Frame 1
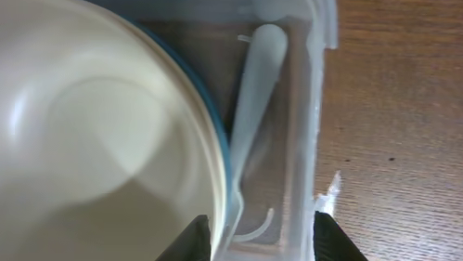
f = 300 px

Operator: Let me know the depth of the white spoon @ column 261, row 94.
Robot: about 19.8 cm
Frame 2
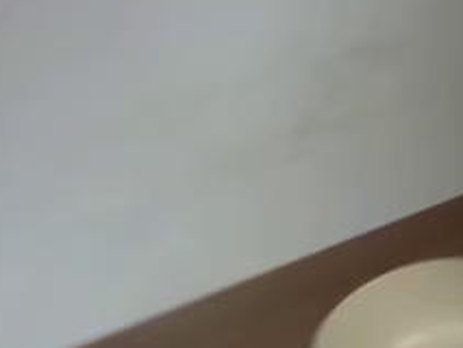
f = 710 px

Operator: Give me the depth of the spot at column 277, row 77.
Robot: about 67.8 cm
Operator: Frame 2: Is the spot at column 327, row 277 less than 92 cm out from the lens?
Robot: yes
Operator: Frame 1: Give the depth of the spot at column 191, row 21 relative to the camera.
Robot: about 19.9 cm
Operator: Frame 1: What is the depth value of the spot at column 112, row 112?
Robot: about 19.1 cm
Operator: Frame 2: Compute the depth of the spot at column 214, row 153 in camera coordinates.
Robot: about 70.4 cm
